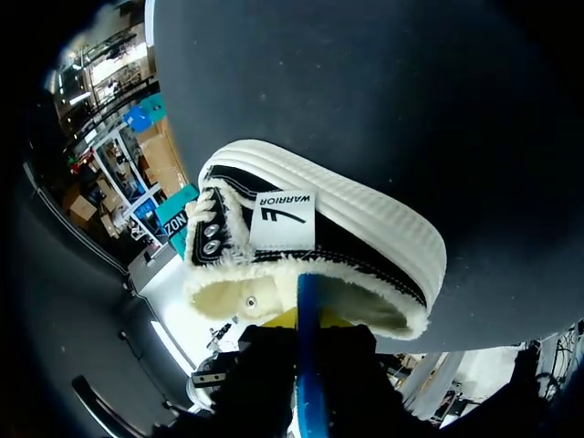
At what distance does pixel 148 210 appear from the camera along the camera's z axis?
85.31 inches

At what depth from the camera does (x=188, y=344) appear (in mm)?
2577

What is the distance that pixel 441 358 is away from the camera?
1.03 metres

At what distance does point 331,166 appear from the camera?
0.12 m

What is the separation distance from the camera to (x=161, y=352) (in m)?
2.17

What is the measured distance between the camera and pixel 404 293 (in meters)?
0.08

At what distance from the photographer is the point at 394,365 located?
1494mm

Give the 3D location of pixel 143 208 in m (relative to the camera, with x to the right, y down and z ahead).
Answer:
(-2.369, -0.358, 2.084)

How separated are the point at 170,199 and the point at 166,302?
11.354 feet

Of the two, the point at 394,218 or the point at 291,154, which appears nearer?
the point at 394,218

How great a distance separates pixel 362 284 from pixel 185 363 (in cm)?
389.5

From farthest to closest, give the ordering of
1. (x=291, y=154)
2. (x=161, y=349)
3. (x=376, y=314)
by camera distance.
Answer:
(x=161, y=349) > (x=291, y=154) > (x=376, y=314)

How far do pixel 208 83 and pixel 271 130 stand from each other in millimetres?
110

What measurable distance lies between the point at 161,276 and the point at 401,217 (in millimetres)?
4047

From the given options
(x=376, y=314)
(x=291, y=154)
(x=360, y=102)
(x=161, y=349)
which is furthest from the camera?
(x=161, y=349)

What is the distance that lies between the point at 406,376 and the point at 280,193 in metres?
2.40

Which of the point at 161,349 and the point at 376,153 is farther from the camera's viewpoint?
the point at 161,349

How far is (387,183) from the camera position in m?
0.10

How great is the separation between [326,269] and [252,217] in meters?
0.06

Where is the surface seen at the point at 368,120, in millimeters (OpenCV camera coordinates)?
(32, -56, 81)

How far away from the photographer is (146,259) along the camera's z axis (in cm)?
276.7

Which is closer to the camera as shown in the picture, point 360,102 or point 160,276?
point 360,102

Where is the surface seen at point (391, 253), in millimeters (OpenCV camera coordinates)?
(42, 10, 86)
